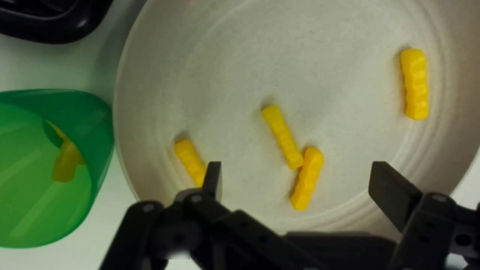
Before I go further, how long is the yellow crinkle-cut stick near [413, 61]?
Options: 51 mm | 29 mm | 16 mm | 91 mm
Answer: 51 mm
